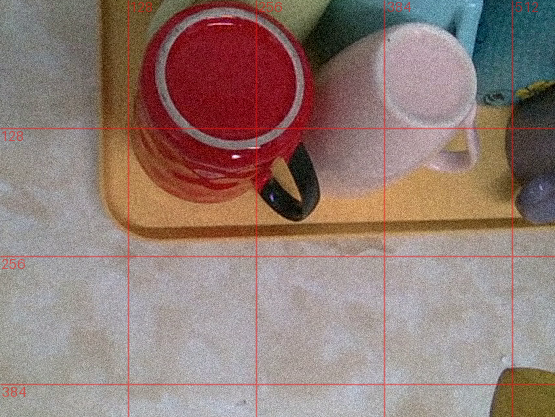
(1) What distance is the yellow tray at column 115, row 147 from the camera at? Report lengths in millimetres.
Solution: 305
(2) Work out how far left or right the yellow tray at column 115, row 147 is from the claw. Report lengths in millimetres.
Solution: left: 73
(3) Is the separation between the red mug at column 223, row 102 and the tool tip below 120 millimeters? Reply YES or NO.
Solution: NO
